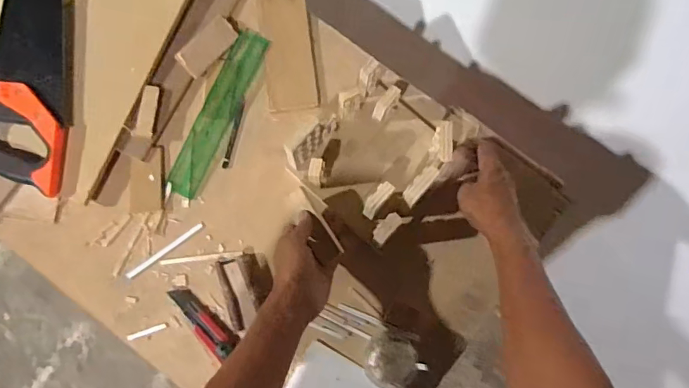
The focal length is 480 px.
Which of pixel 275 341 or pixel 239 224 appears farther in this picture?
pixel 239 224

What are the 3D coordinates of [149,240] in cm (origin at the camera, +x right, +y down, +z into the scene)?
(-27.3, 6.6, 66.3)

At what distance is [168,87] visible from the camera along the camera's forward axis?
691 millimetres

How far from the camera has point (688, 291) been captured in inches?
49.26

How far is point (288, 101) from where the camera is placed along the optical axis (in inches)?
27.68

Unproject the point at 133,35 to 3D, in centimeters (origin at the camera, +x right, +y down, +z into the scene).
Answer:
(-29.8, -22.2, 68.1)

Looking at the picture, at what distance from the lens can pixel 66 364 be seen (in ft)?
4.693

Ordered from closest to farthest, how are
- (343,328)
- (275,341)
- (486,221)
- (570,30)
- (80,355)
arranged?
(275,341) → (486,221) → (343,328) → (570,30) → (80,355)

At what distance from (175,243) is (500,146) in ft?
1.615

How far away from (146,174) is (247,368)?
356mm

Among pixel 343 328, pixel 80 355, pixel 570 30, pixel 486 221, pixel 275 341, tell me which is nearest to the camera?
pixel 275 341

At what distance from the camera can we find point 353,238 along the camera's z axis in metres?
0.679

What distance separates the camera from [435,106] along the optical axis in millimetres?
714

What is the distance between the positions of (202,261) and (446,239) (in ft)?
1.126

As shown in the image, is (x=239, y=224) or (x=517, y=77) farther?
(x=517, y=77)

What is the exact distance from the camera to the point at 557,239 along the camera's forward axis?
111.6cm

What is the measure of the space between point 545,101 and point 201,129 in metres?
0.721

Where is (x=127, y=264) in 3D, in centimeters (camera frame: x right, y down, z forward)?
(-30.3, 9.9, 65.8)

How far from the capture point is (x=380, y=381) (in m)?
0.618

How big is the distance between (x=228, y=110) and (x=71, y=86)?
0.714ft

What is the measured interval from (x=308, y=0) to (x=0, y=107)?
0.705 m

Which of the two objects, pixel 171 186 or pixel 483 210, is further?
pixel 171 186

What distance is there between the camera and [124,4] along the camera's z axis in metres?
0.688
